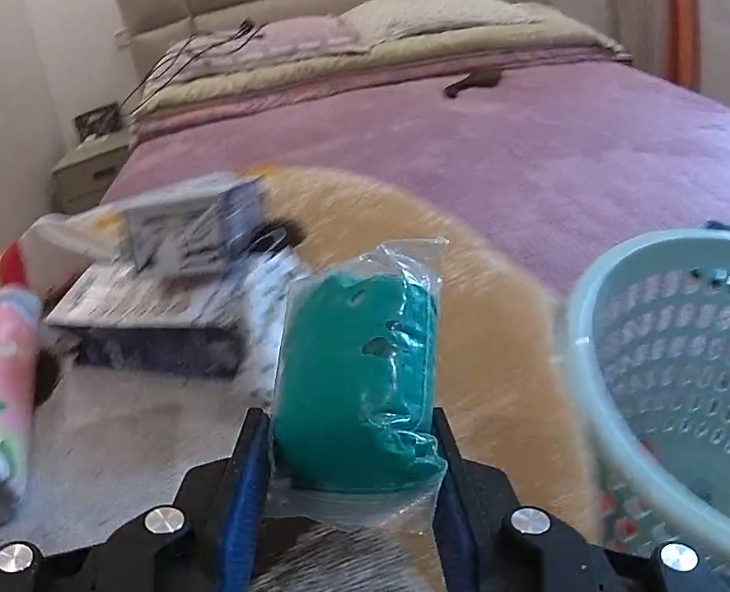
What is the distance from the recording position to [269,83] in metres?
1.456

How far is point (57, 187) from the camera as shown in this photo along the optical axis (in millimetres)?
1900

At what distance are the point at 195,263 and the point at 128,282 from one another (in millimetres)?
62

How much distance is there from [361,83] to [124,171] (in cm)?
75.6

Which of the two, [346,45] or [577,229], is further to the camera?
[346,45]

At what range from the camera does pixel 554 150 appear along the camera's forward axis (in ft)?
2.990

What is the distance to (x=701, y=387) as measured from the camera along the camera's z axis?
0.364 m

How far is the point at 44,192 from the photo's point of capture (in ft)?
6.181

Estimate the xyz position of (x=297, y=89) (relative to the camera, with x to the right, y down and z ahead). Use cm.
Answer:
(-20.6, -63.9, 147.0)

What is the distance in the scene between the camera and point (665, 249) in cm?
31.4

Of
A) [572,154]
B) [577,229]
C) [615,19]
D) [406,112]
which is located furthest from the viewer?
[615,19]

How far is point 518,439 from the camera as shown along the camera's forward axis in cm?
19.2

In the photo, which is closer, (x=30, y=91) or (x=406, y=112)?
(x=406, y=112)

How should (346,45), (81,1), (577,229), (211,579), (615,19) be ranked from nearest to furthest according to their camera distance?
(211,579) → (577,229) → (346,45) → (81,1) → (615,19)

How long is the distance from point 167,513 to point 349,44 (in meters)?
1.683

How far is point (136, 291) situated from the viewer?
0.849 feet

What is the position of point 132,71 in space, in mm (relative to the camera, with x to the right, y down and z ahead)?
(-1077, -1056, 2027)

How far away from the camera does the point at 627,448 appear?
0.190 m

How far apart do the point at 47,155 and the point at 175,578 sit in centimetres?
244.5

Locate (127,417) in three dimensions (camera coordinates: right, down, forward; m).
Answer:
(-0.121, 0.062, 0.235)

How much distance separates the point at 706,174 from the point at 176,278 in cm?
91.9

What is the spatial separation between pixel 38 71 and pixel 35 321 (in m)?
2.342

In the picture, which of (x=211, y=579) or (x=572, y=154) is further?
(x=572, y=154)
